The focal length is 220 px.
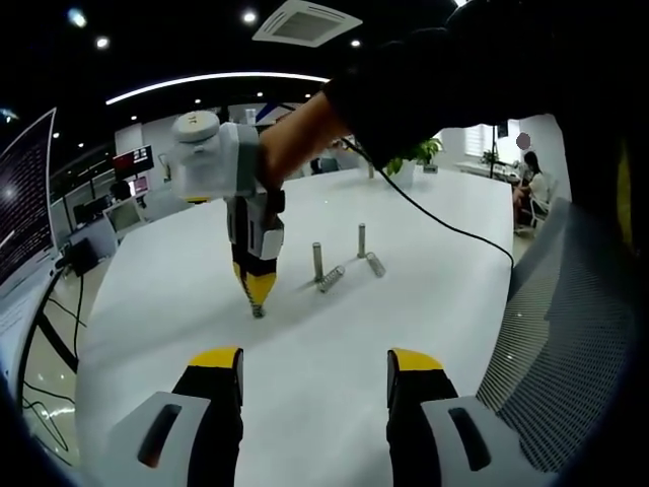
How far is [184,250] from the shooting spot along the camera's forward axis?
0.466 m

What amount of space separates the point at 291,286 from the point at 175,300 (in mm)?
196

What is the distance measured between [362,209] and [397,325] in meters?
0.435

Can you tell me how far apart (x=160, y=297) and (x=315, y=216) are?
1.414 ft

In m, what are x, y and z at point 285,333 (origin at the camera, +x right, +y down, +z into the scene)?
(-0.038, 0.091, 0.228)

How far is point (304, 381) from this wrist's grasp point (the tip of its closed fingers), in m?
0.084

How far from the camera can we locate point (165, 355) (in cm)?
18.9

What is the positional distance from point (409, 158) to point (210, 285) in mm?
855

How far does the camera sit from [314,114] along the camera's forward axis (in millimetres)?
163

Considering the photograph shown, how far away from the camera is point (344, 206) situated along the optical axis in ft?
2.113

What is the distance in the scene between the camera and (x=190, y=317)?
25.4 centimetres

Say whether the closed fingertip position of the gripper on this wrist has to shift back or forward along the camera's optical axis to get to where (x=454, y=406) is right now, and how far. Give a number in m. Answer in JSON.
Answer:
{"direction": "back", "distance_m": 0.066}

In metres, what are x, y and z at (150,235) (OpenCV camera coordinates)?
(-0.641, -0.062, 0.630)

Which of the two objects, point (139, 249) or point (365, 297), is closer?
point (365, 297)

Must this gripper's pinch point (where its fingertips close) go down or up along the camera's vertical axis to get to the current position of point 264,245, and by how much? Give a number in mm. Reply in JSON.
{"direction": "up", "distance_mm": 65}

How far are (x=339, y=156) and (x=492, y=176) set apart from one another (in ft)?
7.081

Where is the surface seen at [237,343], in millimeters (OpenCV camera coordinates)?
(-92, 103, 215)

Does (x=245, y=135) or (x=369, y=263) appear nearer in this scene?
(x=245, y=135)

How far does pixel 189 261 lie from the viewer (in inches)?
16.06

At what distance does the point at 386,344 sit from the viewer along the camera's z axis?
7.87 inches

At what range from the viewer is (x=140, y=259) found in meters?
0.445

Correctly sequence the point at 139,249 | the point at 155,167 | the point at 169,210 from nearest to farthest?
1. the point at 139,249
2. the point at 169,210
3. the point at 155,167

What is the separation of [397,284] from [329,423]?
207 millimetres

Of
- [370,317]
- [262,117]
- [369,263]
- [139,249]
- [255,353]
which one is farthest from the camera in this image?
[262,117]

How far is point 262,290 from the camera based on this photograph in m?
0.219

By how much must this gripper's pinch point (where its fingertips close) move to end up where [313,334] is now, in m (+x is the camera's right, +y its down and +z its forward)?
(-0.009, 0.032, 0.109)

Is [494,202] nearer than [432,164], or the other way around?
[494,202]
